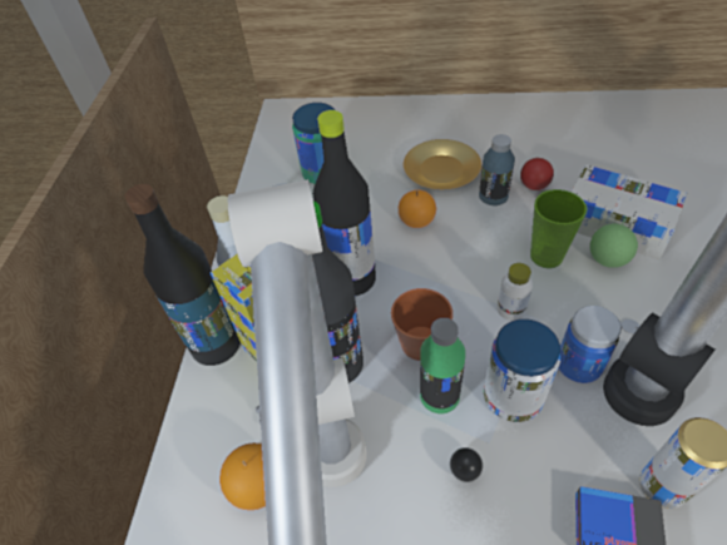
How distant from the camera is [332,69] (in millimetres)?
1171

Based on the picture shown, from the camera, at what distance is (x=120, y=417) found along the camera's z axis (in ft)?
3.296

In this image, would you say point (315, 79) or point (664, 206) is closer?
point (664, 206)

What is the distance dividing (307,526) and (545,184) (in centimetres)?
72.5

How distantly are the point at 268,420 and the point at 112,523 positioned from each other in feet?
2.382

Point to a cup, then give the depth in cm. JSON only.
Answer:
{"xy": [418, 317], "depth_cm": 80.9}

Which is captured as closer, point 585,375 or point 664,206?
point 585,375

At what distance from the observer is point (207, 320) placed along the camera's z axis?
2.405ft

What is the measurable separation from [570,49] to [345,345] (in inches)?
31.03

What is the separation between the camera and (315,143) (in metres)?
0.962

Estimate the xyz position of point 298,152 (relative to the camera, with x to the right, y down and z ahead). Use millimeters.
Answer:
(-115, -214, 999)

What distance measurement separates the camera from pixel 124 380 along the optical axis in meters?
1.017

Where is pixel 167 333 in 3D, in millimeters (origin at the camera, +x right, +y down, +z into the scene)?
(-417, 131, 1188)

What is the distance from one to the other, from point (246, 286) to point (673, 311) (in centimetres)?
47.7

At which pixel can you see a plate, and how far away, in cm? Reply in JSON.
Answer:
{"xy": [441, 164], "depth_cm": 104.8}

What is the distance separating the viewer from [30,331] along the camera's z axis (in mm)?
769

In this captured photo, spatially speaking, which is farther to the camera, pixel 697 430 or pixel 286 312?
pixel 697 430

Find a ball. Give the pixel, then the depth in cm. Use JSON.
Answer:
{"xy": [537, 173], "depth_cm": 95.0}

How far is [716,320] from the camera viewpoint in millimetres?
582

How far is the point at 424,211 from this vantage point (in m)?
0.911
